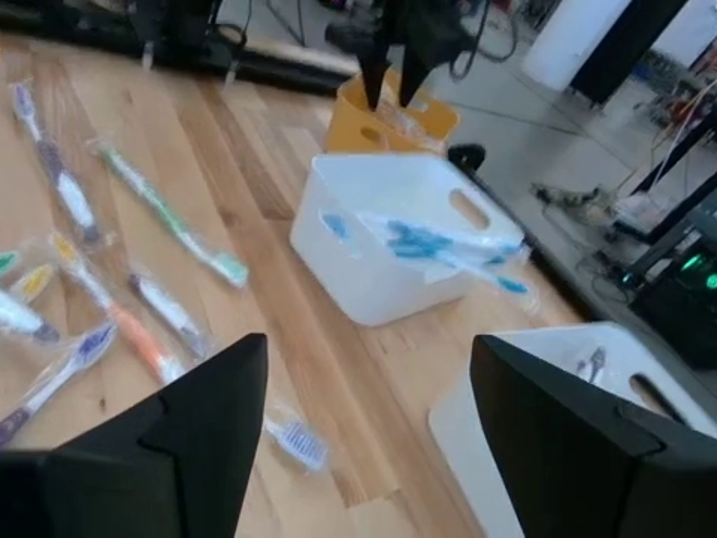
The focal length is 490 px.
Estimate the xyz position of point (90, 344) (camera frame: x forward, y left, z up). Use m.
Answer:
(0.269, 0.155, -0.044)

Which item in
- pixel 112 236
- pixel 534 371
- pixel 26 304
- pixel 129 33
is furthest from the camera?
pixel 129 33

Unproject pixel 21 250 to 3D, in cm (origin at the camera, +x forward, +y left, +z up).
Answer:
(30.5, 22.3, 1.2)

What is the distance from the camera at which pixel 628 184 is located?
3631 millimetres

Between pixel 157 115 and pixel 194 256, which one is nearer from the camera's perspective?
pixel 194 256

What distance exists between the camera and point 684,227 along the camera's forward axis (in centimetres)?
286.6

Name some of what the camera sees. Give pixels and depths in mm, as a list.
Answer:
- scattered toothbrushes (169, 217): 387 mm

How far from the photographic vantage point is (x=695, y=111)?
3113 millimetres

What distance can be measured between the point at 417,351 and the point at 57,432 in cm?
27.3

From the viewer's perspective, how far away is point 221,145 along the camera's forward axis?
20.26 inches

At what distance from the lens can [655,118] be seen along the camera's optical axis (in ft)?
18.802

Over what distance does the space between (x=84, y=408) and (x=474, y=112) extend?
171.29 inches

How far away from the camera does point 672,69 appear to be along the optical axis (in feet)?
17.820

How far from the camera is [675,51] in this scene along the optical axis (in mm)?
5289

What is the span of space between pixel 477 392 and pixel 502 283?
0.325m

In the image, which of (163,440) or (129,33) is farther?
(129,33)

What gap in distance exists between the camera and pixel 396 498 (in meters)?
0.309

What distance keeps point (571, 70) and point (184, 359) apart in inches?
260.16
